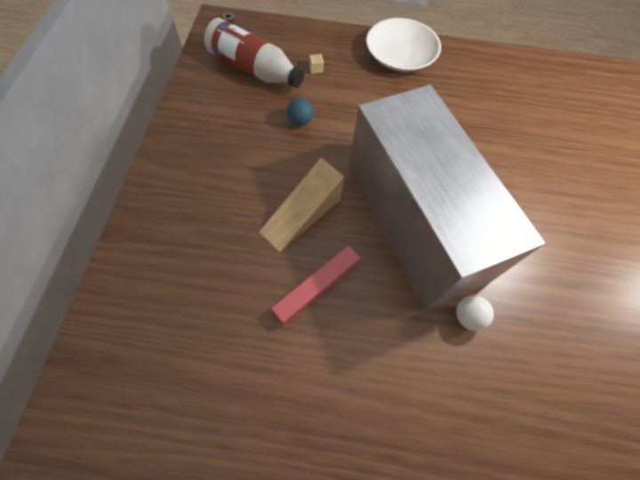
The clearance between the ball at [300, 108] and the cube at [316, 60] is 9.0 cm.
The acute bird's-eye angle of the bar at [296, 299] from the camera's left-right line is 41°.
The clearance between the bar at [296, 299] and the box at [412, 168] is 5.3 cm.
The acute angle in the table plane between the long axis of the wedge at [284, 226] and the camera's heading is 41°.
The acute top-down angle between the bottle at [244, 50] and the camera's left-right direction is 34°.
